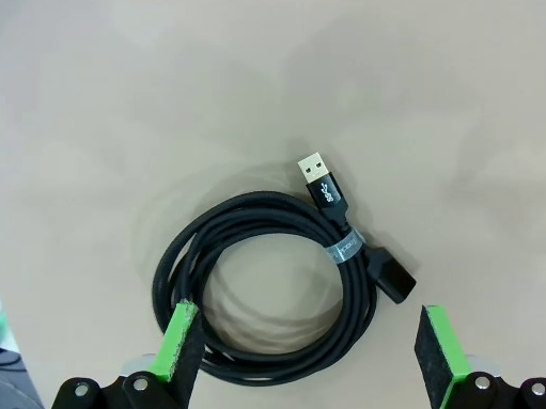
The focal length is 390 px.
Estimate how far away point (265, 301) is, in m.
0.232
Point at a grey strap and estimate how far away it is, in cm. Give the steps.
Location: (352, 244)
Opposite edges: (331, 258), (361, 235)
Apparent size = sqrt((361 - 331)^2 + (258 - 235)^2) = 38 px
Physical size ≈ 1.9 cm
Distance from the camera = focal length * physical size / apparent size = 390 * 1.9 / 38 = 19.5 cm
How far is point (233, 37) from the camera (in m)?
0.188
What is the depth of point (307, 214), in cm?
19.7
